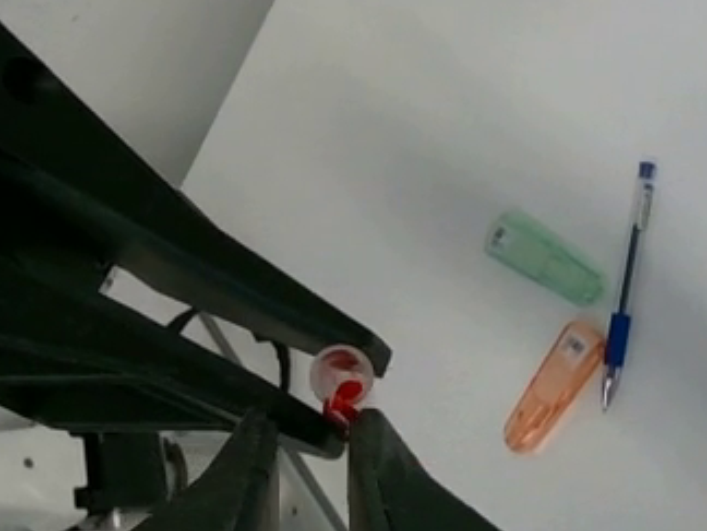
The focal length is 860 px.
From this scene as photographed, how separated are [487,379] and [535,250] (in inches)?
3.38

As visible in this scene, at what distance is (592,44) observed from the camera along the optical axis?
1.701ft

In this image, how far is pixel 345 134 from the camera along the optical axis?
66.5 centimetres

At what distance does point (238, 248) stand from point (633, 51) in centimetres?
40.5

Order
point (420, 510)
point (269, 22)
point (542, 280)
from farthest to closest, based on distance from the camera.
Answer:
point (269, 22) > point (542, 280) > point (420, 510)

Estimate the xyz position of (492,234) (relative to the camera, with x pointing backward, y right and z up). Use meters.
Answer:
(-0.533, 0.085, 0.018)

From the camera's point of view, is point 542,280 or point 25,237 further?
point 542,280

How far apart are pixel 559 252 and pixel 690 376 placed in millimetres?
103

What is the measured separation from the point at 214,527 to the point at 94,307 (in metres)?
0.066

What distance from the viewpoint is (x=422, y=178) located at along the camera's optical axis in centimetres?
59.9

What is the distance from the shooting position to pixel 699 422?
435 mm

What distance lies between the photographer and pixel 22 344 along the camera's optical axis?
0.141 metres

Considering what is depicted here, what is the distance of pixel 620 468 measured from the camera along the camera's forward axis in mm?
461

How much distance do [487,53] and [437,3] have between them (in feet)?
0.224

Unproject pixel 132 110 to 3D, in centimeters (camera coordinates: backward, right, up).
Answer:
(-85.4, -22.0, 15.4)

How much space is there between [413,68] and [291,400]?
19.75 inches

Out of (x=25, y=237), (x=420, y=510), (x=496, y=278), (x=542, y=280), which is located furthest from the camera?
(x=496, y=278)

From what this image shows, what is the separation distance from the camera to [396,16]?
2.116 feet

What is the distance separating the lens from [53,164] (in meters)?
0.146

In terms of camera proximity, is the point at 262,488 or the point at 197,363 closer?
the point at 262,488

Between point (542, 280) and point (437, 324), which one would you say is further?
point (437, 324)

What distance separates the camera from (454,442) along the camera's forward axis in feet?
1.776

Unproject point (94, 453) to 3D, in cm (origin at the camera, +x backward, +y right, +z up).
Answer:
(-55.0, -16.8, -12.2)
